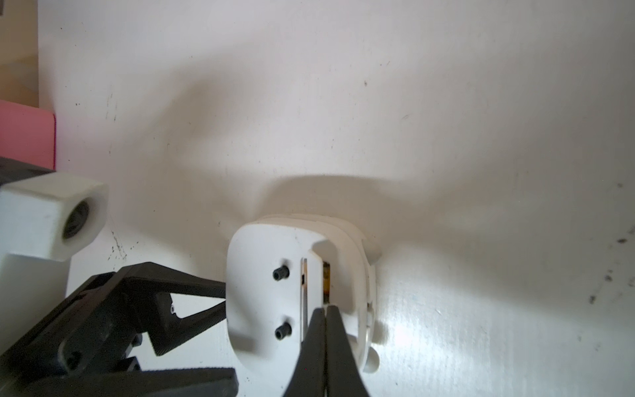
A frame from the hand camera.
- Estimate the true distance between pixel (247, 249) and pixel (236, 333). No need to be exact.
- 6 cm
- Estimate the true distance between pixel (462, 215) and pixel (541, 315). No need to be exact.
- 5 cm
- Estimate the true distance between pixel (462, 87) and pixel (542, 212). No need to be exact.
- 7 cm
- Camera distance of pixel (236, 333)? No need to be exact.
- 15 cm
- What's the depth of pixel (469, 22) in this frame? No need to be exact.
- 11 cm
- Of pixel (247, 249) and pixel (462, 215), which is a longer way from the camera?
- pixel (247, 249)
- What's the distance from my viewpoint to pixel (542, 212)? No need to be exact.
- 10 cm
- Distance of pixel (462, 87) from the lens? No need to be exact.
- 12 cm
